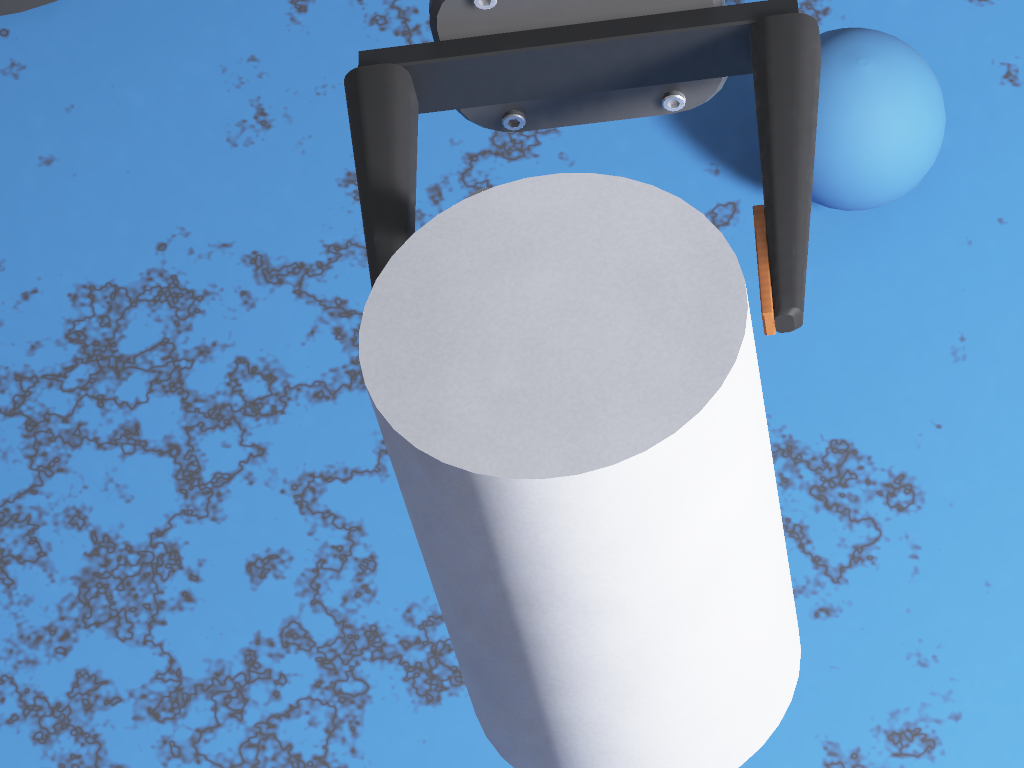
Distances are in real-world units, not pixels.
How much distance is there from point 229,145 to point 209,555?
0.15 meters

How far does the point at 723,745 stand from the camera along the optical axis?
0.51 m

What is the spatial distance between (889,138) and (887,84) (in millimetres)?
16

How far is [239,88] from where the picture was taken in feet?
2.96

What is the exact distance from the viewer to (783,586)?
0.51 m

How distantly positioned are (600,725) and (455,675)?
298 millimetres

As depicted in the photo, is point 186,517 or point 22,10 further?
point 22,10

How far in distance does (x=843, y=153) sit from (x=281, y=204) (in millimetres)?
178

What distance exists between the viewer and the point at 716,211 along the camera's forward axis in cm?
87.8

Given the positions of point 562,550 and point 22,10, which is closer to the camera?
point 562,550

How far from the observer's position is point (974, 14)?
0.92m

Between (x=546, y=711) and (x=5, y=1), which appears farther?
(x=5, y=1)

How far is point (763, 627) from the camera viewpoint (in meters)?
0.50

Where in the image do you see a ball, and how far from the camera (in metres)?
(873, 120), 0.834 metres

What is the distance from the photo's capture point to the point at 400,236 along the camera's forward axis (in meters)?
0.54

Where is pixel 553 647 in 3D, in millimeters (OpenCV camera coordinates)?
(7, 46, 479)

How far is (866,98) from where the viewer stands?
0.83 m

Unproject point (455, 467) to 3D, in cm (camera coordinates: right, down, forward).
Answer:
(-0.9, 1.3, 44.3)
